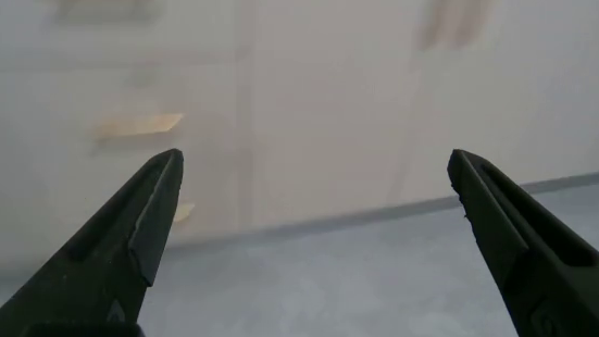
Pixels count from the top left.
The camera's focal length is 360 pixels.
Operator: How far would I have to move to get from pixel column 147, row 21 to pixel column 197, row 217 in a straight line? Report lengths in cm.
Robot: 43 cm
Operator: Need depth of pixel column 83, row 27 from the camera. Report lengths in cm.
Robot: 52 cm
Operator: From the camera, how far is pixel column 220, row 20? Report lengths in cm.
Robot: 57 cm
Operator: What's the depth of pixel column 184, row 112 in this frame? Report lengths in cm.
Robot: 64 cm
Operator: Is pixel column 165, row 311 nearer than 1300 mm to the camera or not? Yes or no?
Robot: yes
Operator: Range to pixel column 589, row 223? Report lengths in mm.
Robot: 1119 mm
